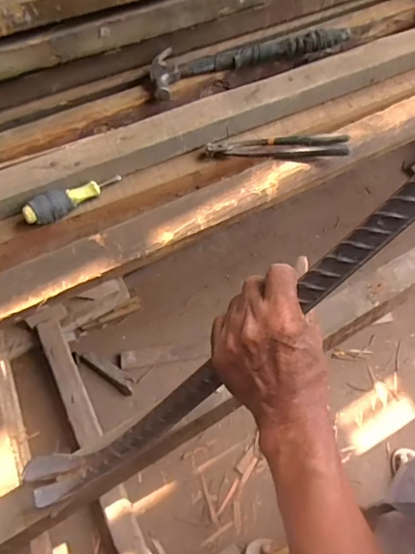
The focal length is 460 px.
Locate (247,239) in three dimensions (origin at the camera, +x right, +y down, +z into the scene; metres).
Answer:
(0.143, -0.133, 1.537)

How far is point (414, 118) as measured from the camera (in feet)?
2.191

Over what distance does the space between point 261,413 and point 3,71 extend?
64.4 centimetres

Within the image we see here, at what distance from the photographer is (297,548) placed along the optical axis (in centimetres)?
31.9

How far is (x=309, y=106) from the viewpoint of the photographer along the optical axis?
710 millimetres

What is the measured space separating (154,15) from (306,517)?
70.7 cm

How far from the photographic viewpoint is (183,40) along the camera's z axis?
2.444 ft

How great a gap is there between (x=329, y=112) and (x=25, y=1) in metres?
0.467

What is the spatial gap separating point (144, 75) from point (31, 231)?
317 millimetres

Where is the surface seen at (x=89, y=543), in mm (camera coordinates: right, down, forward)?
(-269, 626, 1186)

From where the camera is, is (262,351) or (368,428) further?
(368,428)

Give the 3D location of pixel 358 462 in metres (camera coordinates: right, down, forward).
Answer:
(0.395, 0.472, 1.172)

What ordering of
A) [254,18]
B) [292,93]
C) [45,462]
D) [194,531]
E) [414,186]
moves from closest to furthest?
1. [414,186]
2. [45,462]
3. [292,93]
4. [254,18]
5. [194,531]

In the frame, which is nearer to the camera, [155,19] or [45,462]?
[45,462]

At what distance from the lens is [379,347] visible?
1.292m

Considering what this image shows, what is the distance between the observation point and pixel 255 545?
1.126 metres

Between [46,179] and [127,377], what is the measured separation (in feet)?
2.569

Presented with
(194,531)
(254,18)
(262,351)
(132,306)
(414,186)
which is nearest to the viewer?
(414,186)

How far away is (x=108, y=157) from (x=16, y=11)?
0.238m

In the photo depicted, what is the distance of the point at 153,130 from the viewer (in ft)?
2.234

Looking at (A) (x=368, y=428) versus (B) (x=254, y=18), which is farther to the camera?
(A) (x=368, y=428)

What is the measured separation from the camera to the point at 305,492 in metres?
0.328

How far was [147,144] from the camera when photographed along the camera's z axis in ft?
2.193
